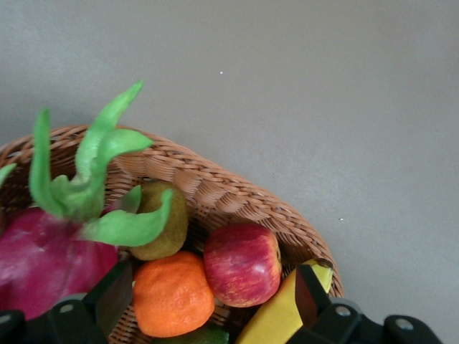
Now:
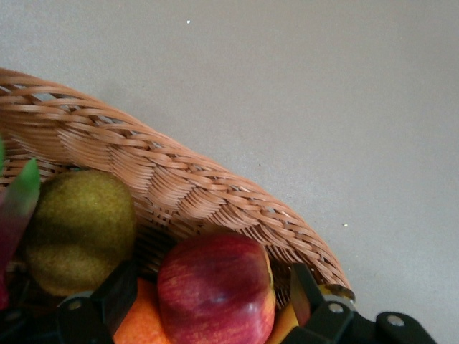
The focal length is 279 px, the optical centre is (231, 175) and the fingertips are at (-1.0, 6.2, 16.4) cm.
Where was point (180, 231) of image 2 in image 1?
[215, 221]
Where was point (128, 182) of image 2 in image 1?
[182, 188]
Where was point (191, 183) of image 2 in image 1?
[225, 190]
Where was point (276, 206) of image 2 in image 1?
[282, 205]
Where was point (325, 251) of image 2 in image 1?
[317, 237]
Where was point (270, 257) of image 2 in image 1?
[278, 240]
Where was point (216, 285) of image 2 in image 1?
[241, 254]
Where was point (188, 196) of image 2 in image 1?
[222, 198]
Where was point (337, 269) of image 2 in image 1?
[325, 249]
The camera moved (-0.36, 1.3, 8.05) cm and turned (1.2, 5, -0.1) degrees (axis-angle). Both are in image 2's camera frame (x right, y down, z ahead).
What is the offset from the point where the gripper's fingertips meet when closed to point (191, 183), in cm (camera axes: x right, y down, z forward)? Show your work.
In image 1: (225, 190)
Lens distortion: small
Without the rotation = (225, 190) rotated by (-1.2, -5, 0.1) degrees = (200, 196)
Shift in y = 196 − 183 = 13 px
Pixels from centre = 196 − 175 = 21 px
Depth = (focal length × move down − pixels from centre × move ahead) / shift = (279 × 1.3 − 21 × 8.05) / 13 = (362.7 − 169.05) / 13 = 193.65 / 13 = 14.9 cm
Right of the camera = (x − centre x) × depth / focal length = (191 − 231) × 14.9 / 279 = -2.1 cm
Down from the camera = (y − centre y) × depth / focal length = (183 − 175) × 14.9 / 279 = 0.4 cm
Offset = (right, down, depth) − fingertips = (-2.1, 0.4, 14.9) − (-1.0, 6.2, 16.4) = (-1.1, -5.8, -1.5) cm
Between the fingers? no
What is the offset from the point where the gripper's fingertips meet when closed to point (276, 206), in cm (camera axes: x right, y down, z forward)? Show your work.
In image 1: (282, 205)
Lens distortion: small
Without the rotation = (282, 205) rotated by (-1.2, -5, 0.1) degrees = (257, 211)
Shift in x = 257 − 276 = -19 px
Pixels from centre = 257 − 231 = 26 px
Depth = (focal length × move right − pixels from centre × move ahead) / shift = (279 × (-0.36) − 26 × 8.05) / (-19) = (-100.44 − 209.3) / (-19) = -309.74 / (-19) = 16.3 cm
Right of the camera = (x − centre x) × depth / focal length = (276 − 231) × 16.3 / 279 = 2.6 cm
Down from the camera = (y − centre y) × depth / focal length = (206 − 175) × 16.3 / 279 = 1.8 cm
Offset = (right, down, depth) − fingertips = (2.6, 1.8, 16.3) − (-1.0, 6.2, 16.4) = (3.6, -4.4, -0.1) cm
Between the fingers? no
